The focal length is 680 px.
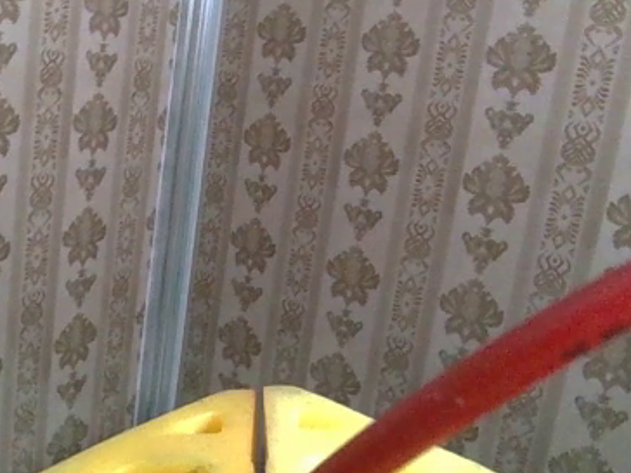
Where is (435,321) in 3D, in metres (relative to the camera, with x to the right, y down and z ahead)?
(0.131, 0.092, 0.775)

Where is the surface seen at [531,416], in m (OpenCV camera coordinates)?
(0.222, 0.185, 0.743)

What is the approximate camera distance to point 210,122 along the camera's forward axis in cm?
87.3

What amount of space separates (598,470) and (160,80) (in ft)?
2.132

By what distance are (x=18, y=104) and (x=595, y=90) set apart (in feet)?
1.870

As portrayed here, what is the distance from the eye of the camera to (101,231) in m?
0.810

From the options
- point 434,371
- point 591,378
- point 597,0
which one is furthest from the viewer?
point 434,371

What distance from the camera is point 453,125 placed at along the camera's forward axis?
0.731m

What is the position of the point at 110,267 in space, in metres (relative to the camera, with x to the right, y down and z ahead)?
(-0.260, 0.039, 0.840)

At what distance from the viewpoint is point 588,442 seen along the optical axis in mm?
721

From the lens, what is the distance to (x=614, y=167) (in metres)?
0.668

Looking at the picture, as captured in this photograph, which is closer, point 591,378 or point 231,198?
point 591,378

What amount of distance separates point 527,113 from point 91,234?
0.509m

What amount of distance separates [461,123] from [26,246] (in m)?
0.488

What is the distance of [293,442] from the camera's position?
76 mm

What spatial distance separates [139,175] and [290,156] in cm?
19.5

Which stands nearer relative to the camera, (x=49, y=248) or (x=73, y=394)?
(x=49, y=248)

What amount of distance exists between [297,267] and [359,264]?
0.085m

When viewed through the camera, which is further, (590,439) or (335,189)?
(335,189)

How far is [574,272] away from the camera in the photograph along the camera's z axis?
2.298ft

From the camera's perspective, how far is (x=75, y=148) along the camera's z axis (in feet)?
2.416

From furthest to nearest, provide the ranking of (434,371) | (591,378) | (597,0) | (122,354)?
(122,354)
(434,371)
(591,378)
(597,0)

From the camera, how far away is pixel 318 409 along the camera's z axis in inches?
3.37
